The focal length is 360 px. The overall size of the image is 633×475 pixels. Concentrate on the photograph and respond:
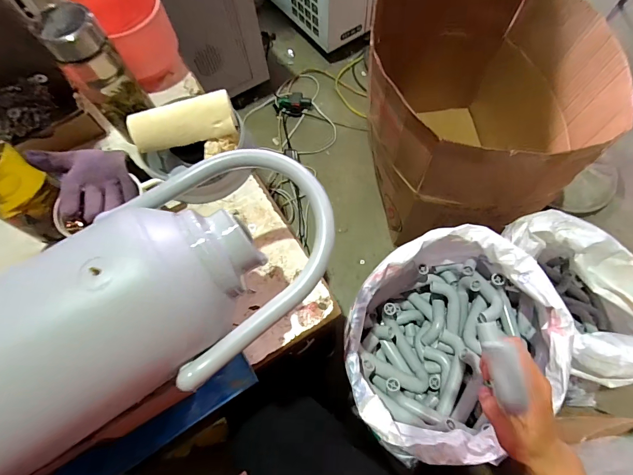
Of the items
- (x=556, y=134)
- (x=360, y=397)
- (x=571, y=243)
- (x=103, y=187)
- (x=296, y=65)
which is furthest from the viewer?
(x=296, y=65)

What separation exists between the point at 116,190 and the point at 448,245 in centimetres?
63.5

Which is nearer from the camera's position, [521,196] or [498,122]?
[521,196]

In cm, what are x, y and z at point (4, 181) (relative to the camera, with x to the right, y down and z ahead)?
(-39.2, -7.2, 48.9)

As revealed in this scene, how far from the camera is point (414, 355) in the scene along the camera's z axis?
0.760 meters

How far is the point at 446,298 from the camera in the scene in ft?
2.480

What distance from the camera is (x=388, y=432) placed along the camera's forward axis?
535 millimetres

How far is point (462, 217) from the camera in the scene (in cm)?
100.1

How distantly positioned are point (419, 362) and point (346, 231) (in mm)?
581

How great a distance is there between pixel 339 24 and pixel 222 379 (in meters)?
1.441

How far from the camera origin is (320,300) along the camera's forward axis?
19.59 inches

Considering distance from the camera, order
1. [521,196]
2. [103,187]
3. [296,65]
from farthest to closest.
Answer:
[296,65], [521,196], [103,187]

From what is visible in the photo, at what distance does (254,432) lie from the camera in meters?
0.563

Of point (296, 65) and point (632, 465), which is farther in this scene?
point (296, 65)

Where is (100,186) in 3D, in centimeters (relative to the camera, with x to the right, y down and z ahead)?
(-28.4, -6.8, 50.0)

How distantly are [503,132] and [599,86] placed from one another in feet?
1.202

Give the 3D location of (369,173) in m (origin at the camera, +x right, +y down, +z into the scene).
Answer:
(0.205, -0.240, 1.324)

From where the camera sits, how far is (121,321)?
312 millimetres

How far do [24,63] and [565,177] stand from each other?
110.4 cm

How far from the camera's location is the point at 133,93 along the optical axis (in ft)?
1.846

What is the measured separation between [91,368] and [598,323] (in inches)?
46.15

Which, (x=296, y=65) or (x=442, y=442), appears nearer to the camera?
(x=442, y=442)

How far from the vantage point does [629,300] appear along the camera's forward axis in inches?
28.13
